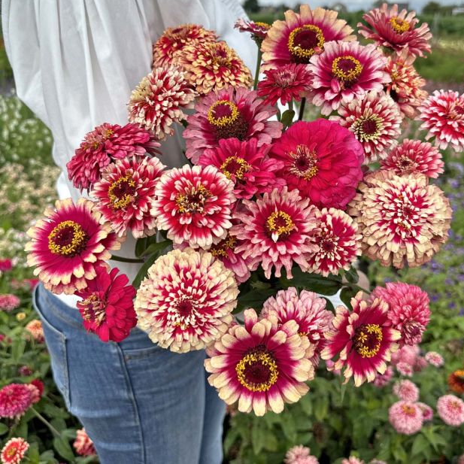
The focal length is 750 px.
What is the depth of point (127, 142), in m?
0.661
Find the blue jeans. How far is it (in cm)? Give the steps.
Location: (132, 392)
Edge pixels: (33, 300), (221, 458)
Span in the image = sqrt((221 - 33)^2 + (458 - 300)^2) = 246 px
True span: about 31.6 cm
Depth = focal length * true span / span in the image = 750 * 31.6 / 246 = 96.3 cm
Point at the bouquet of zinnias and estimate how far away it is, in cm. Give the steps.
Location: (264, 201)
Edge pixels: (87, 325), (452, 92)
Span in the image = sqrt((452 - 87)^2 + (325 - 92)^2) = 433 px
True span: about 37.7 cm
Depth = focal length * true span / span in the image = 750 * 37.7 / 433 = 65.3 cm
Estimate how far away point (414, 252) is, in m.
0.673
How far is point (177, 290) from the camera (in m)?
0.619
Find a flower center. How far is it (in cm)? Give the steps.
Location: (257, 370)
Edge pixels: (255, 391), (260, 345)
Span in the image = sqrt((260 - 255)^2 + (391 - 345)^2) = 46 px
True span: about 3.8 cm
Depth = focal length * true span / span in the image = 750 * 3.8 / 46 = 62.0 cm
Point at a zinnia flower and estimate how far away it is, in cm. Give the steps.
Location: (260, 364)
Edge pixels: (207, 370), (308, 359)
Span in the image = sqrt((308 - 207)^2 + (370 - 359)^2) = 102 px
True span: about 8.5 cm
Depth = focal length * true span / span in the image = 750 * 8.5 / 102 = 62.5 cm
